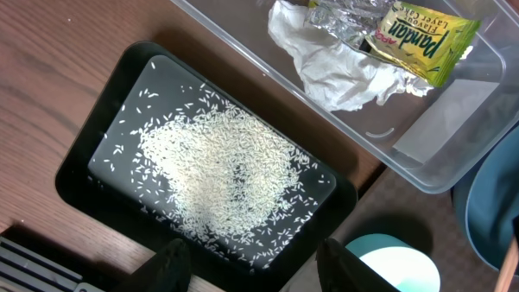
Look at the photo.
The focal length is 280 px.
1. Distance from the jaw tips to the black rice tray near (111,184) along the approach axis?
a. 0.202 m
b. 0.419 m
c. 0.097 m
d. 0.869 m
a.
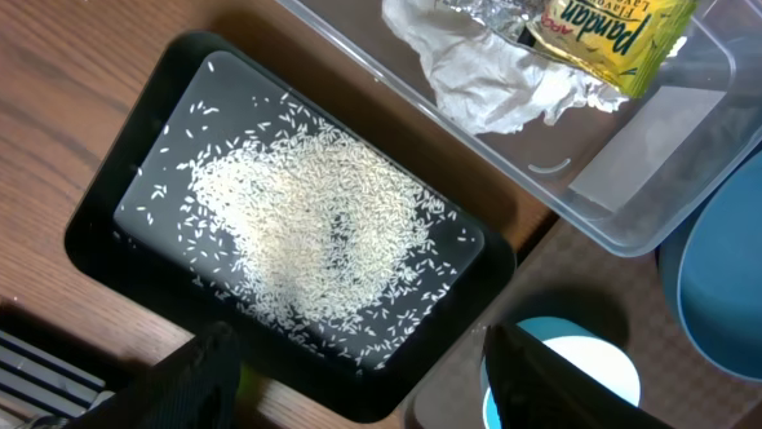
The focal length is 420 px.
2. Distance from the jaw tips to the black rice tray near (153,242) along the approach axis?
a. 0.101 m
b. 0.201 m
b.
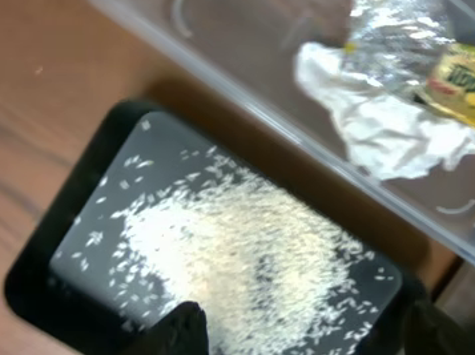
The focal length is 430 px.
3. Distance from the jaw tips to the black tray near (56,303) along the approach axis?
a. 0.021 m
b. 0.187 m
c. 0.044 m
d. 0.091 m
b.
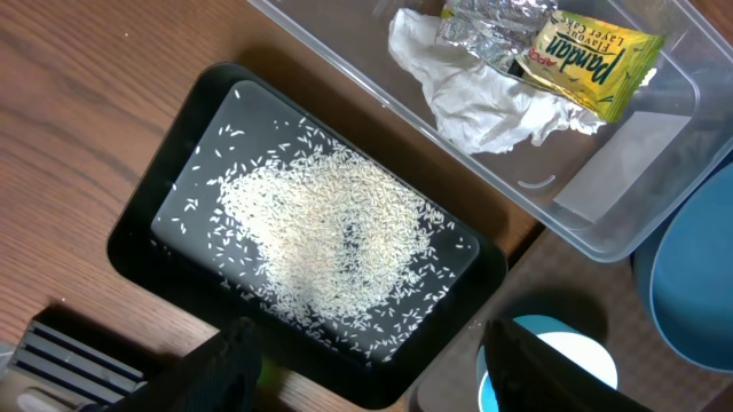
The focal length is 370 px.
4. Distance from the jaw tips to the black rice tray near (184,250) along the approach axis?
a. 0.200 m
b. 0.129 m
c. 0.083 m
a.
